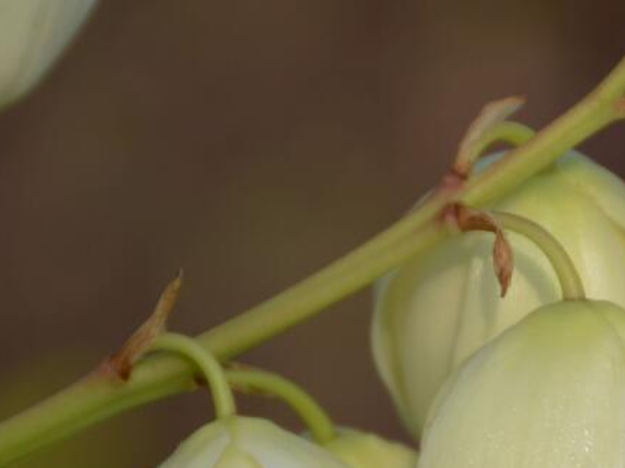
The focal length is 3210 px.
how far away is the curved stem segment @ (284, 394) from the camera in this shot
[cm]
It's about 35 cm away.
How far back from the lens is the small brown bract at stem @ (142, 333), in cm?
Approximately 34 cm.
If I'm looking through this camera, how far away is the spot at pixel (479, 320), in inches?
Estimated at 14 in.
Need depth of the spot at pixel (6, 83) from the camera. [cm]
Roughly 33 cm from the viewpoint.
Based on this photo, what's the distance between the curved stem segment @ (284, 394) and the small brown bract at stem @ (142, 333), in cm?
That's roughly 2 cm.
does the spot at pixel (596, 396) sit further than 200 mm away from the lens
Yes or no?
yes
